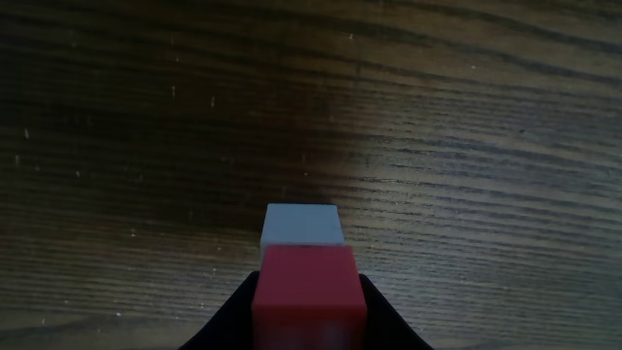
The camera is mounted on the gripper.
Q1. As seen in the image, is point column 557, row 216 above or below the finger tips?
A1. Point column 557, row 216 appears above the finger tips in the image.

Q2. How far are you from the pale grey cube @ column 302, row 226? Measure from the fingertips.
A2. The pale grey cube @ column 302, row 226 is 2.0 cm away.

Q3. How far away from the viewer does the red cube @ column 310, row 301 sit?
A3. That's 7.0 cm.

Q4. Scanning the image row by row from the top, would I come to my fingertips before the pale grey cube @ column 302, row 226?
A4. No.

